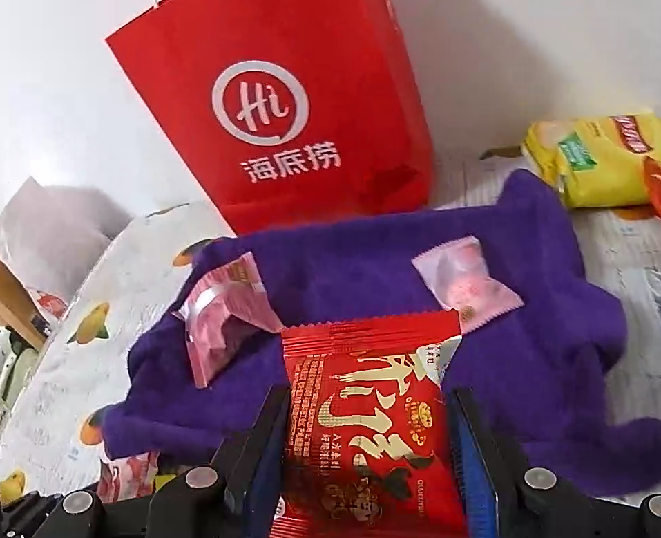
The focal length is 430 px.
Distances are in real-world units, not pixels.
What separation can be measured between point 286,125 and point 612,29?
34.2cm

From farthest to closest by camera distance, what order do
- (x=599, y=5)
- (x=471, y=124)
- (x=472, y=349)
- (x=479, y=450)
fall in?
(x=471, y=124) > (x=599, y=5) > (x=472, y=349) > (x=479, y=450)

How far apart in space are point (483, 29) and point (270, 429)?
41.4 cm

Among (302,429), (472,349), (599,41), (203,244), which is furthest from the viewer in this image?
(203,244)

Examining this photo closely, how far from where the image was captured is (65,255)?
59.1 cm

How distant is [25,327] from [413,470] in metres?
1.062

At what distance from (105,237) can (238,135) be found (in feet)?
1.410

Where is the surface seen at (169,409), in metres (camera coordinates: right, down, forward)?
(-0.130, 0.109, 0.309)

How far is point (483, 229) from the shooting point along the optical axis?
32.3 centimetres

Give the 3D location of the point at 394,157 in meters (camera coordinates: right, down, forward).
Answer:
(0.054, -0.097, 0.359)

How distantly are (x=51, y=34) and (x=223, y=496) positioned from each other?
63.5 cm

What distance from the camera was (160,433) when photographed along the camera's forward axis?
269 mm

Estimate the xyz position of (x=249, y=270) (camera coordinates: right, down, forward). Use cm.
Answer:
(-6.8, 0.1, 35.4)

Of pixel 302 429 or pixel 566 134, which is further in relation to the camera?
pixel 566 134

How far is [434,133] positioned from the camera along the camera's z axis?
454mm

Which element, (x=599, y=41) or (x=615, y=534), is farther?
(x=599, y=41)

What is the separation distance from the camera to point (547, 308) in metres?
0.251

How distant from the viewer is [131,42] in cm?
30.2

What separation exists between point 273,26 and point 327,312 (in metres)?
0.229

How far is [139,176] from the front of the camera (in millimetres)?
595

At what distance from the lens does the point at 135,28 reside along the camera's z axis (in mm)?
290

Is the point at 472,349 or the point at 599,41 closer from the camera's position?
the point at 472,349

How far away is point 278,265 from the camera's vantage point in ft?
1.300
